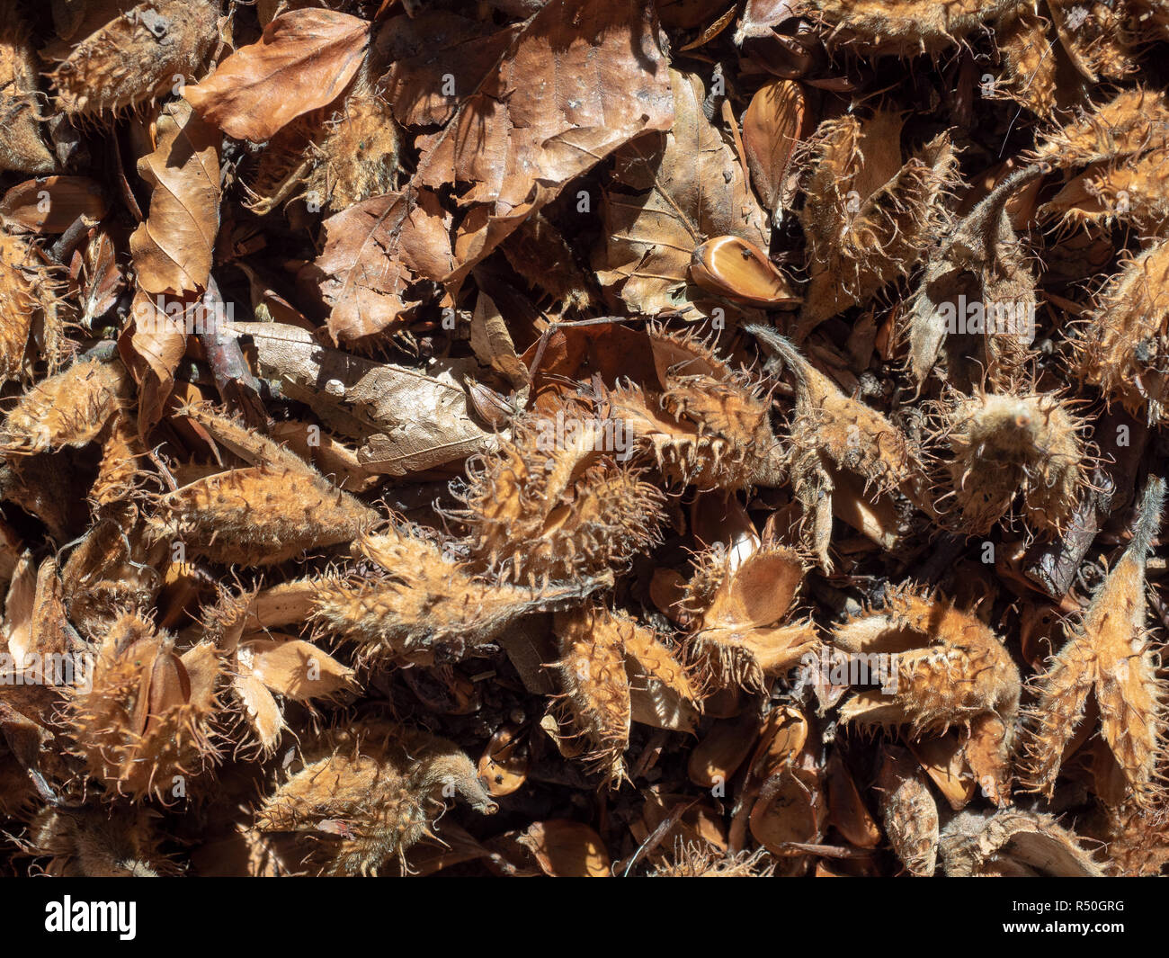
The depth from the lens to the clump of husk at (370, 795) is 6 inches.
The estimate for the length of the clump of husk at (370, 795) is 1 inch.
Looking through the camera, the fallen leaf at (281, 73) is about 6 inches away.
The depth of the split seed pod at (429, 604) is 6 inches.
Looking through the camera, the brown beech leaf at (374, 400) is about 7 inches away.
